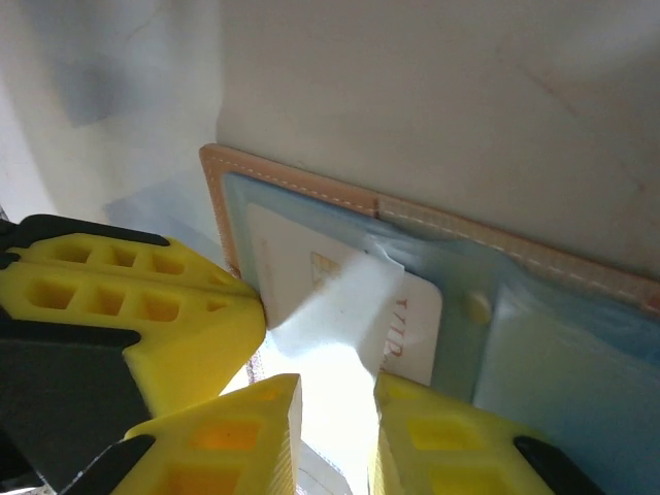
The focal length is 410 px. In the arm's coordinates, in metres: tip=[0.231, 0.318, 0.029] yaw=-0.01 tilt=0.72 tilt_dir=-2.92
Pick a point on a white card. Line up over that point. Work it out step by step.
White card: pixel (340, 309)
Going straight down, the gripper lands at: (351, 374)
Offset right in the image ≈ -0.005 m
Offset up in the image ≈ 0.017 m
Image right, in the arm's axes = (cos(yaw), sin(yaw)) = (cos(-0.01), sin(-0.01)) = (1.000, -0.010)
Image up, in the arm's axes = (-sin(yaw), cos(yaw)) = (0.010, 1.000)
Move = offset right × image right + offset up × image up = -0.005 × (1.000, -0.010) + 0.017 × (0.010, 1.000) = (-0.005, 0.017) m
Goal = tip + move = (0.231, 0.318) + (-0.005, 0.017) = (0.226, 0.335) m
Distance to move = √((-0.005)² + 0.017²) = 0.018 m
Lined up before moving (within 0.02 m)? 0.018 < 0.02, so yes
